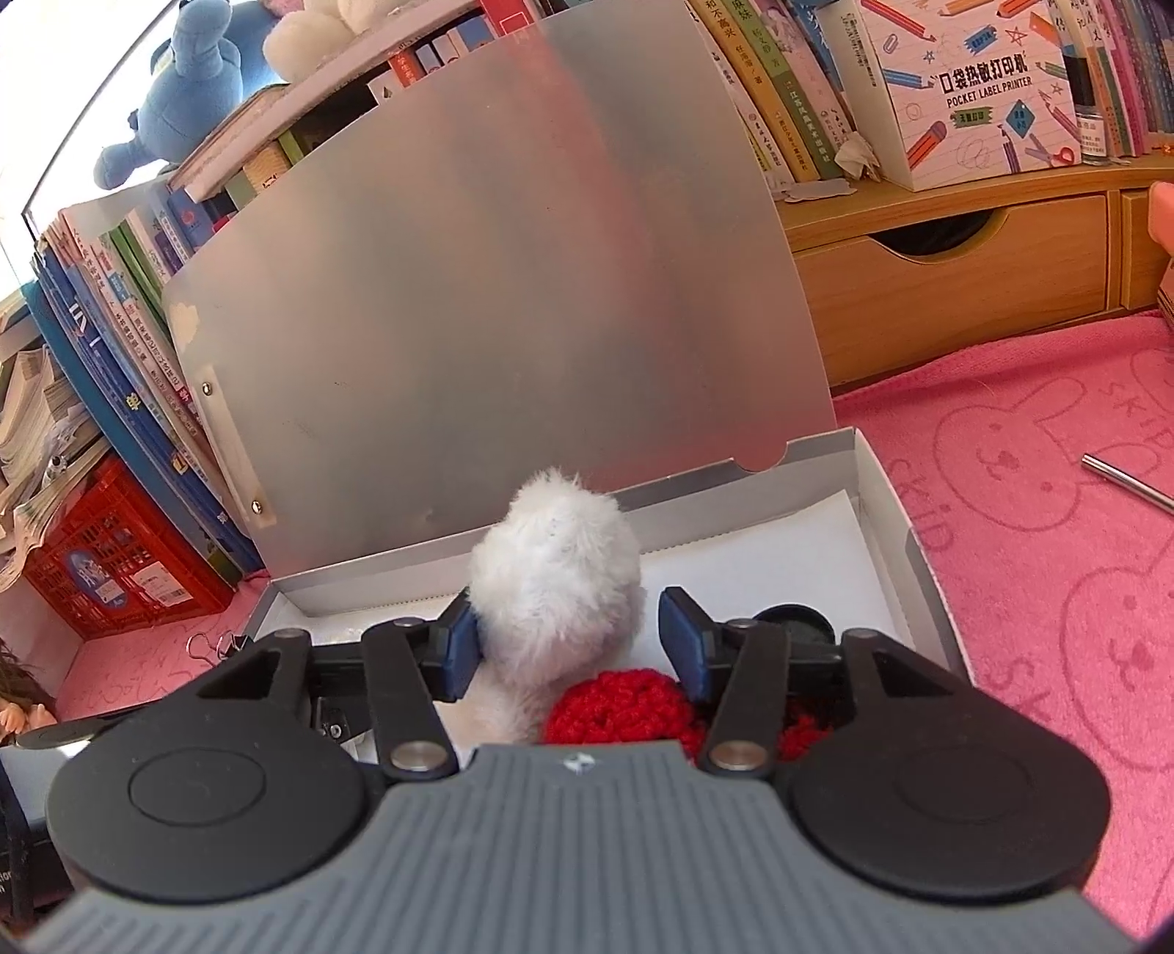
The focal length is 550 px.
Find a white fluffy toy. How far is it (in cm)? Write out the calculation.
Location: (556, 594)
Opposite edges: (473, 608), (630, 644)
Size in pixels = √((630 − 473)² + (644 − 608)²) = 161 px
True size ≈ 3.6 cm
Depth = focal length × true size ÷ size in pixels = 550 × 3.6 ÷ 161 = 12.3 cm
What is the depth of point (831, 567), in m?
0.171
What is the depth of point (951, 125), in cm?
16.4
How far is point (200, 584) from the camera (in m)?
0.325
